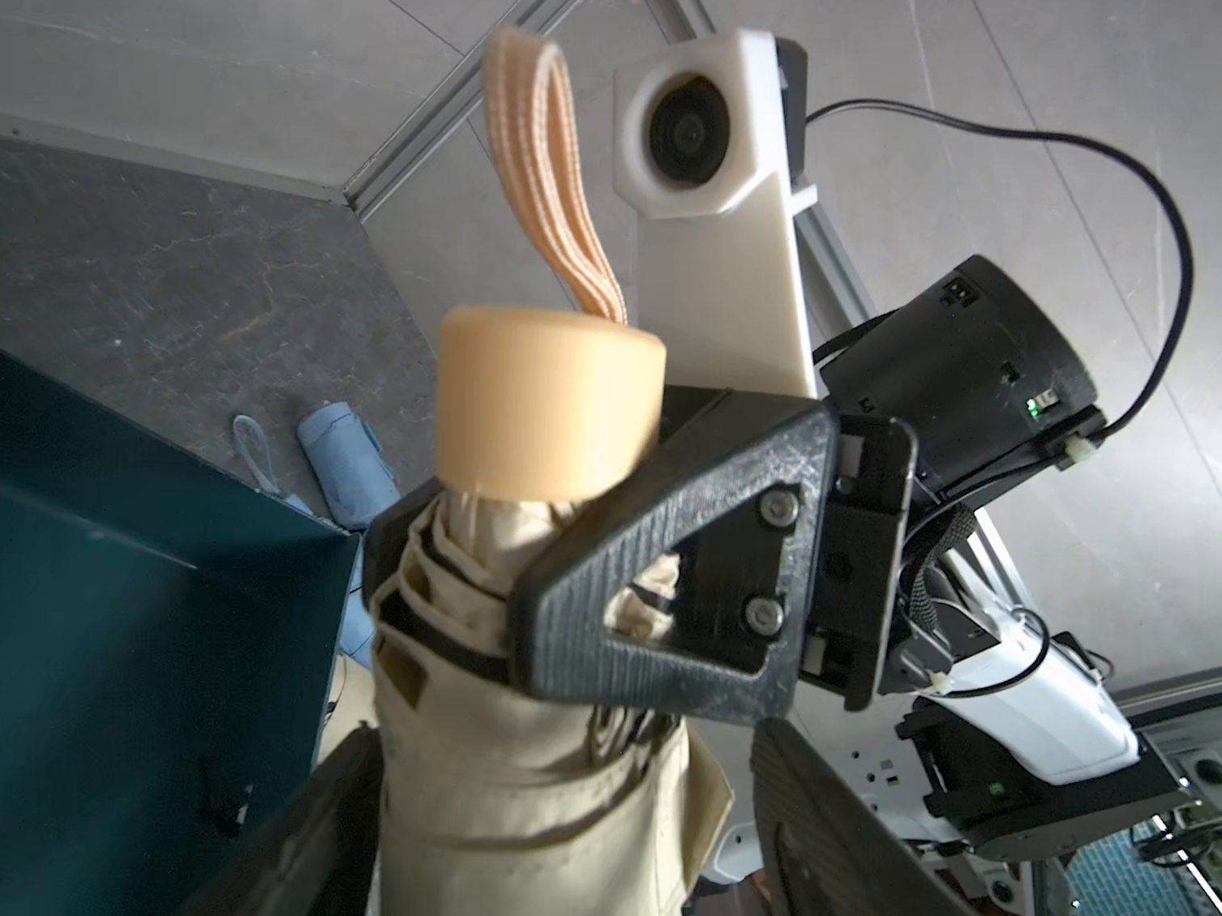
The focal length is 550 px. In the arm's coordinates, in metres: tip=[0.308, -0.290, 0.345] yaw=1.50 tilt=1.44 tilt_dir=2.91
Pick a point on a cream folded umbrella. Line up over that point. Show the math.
Cream folded umbrella: pixel (532, 811)
Where the gripper would land: (569, 758)
Gap right in the image ≈ -0.017 m
Gap up in the image ≈ -0.014 m
Image right, in the arm's axes = (cos(yaw), sin(yaw)) = (cos(1.50), sin(1.50)) = (0.071, 0.997)
Image up, in the arm's axes = (-sin(yaw), cos(yaw)) = (-0.997, 0.071)
Move = gap right × image right + gap up × image up = -0.017 × (0.071, 0.997) + (-0.014) × (-0.997, 0.071) = (0.013, -0.018) m
Target = tip + move = (0.308, -0.290) + (0.013, -0.018) = (0.321, -0.308) m
Distance to move = √(0.013² + (-0.018)²) = 0.022 m
Lined up before moving (within 0.02 m)? 0.022 ≥ 0.02, so no
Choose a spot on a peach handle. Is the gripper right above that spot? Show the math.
Peach handle: pixel (546, 408)
Where the gripper would land: (569, 758)
Gap right in the image ≈ -0.047 m
Gap up in the image ≈ 0.016 m
Image right, in the arm's axes = (cos(yaw), sin(yaw)) = (cos(1.50), sin(1.50)) = (0.071, 0.997)
Image up, in the arm's axes = (-sin(yaw), cos(yaw)) = (-0.997, 0.071)
Move = gap right × image right + gap up × image up = -0.047 × (0.071, 0.997) + 0.016 × (-0.997, 0.071) = (-0.019, -0.046) m
Target = tip + move = (0.308, -0.290) + (-0.019, -0.046) = (0.289, -0.336) m
Distance to move = √((-0.019)² + (-0.046)²) = 0.050 m
Lined up (within 0.02 m)? 0.050 ≥ 0.02, so no
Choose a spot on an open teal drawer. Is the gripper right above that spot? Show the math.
Open teal drawer: pixel (44, 660)
Where the gripper would land: (569, 758)
Gap right in the image ≈ -0.063 m
Gap up in the image ≈ 0.058 m
Image right, in the arm's axes = (cos(yaw), sin(yaw)) = (cos(1.50), sin(1.50)) = (0.071, 0.997)
Image up, in the arm's axes = (-sin(yaw), cos(yaw)) = (-0.997, 0.071)
Move = gap right × image right + gap up × image up = -0.063 × (0.071, 0.997) + 0.058 × (-0.997, 0.071) = (-0.062, -0.059) m
Target = tip + move = (0.308, -0.290) + (-0.062, -0.059) = (0.246, -0.349) m
Distance to move = √((-0.062)² + (-0.059)²) = 0.086 m
Lined up (within 0.02 m)? 0.086 ≥ 0.02, so no
